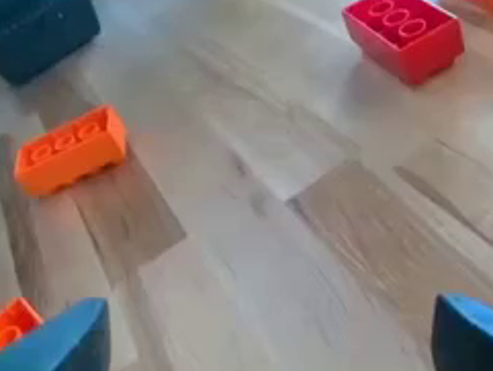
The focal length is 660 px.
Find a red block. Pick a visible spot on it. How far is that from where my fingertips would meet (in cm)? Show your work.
Where the fingertips would meet: pixel (279, 320), depth ≈ 10.9 cm
Red block: pixel (404, 31), depth ≈ 32.4 cm
Forward = object depth − fingertip depth = 32.4 − 10.9 = 21.5 cm
Right of the fingertips ≈ 8.2 cm
Down from the fingertips ≈ -10.4 cm
Straight-line distance = √(forward² + right² + down²) = √(21.5² + 8.2² + (-10.4)²) = 25.3 cm
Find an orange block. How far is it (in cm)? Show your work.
Pixel: (82, 146)
Opposite edges: (18, 178), (123, 128)
Size in the image = √((123 − 18)² + (178 − 128)²) = 116 px
Real size ≈ 6.8 cm
Depth = focal length × real size ÷ size in the image = 660 × 6.8 ÷ 116 = 38.7 cm
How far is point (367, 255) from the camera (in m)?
0.259
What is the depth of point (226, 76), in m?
0.407
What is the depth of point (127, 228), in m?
0.339
